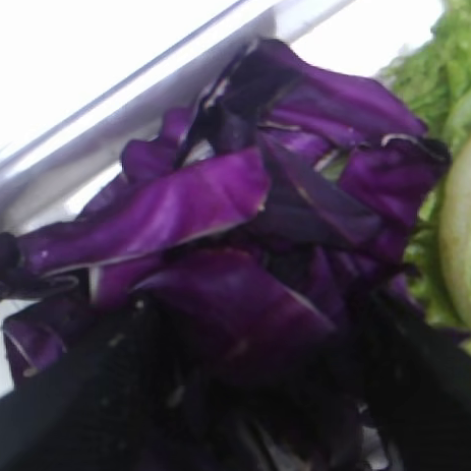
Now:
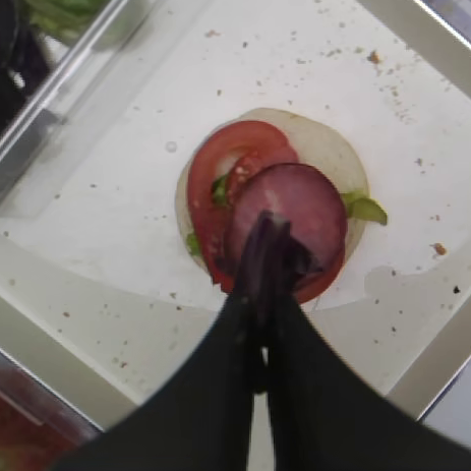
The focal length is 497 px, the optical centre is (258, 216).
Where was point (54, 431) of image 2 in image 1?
out of view
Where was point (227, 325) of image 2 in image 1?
on the gripper
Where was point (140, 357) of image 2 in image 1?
out of view
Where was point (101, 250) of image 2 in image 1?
out of view
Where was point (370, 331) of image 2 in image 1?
out of view
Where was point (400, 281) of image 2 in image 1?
out of view
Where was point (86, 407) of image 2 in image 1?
out of view
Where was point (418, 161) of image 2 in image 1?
out of view
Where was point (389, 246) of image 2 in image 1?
out of view
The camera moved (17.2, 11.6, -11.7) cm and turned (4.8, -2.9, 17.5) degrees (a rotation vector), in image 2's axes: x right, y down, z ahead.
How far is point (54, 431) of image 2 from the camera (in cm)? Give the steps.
Same point in image 1: out of view, so can't triangulate
Depth by eye: about 24.1 cm
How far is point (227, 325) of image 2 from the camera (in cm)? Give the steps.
Same point in image 1: it moves with the camera, so can't triangulate
Depth by eye: about 9.9 cm
